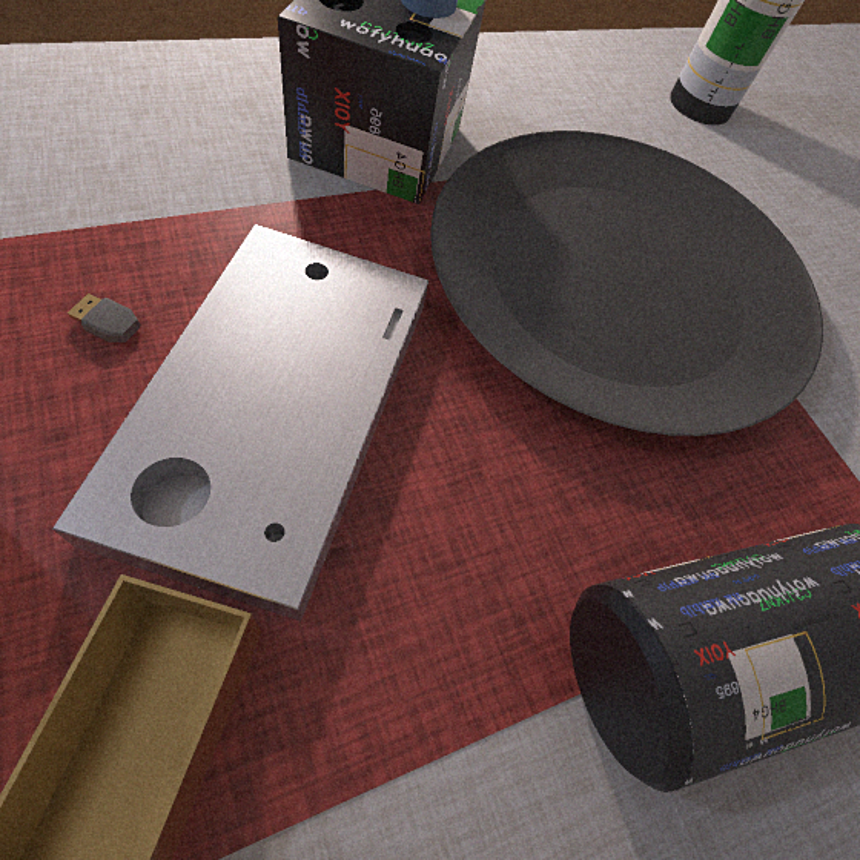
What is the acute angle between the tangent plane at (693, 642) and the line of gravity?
81 deg.
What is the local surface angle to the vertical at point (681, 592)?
50 deg.
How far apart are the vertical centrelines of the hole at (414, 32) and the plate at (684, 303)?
15.2 cm.
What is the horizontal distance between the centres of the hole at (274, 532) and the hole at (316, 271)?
13.3 cm.
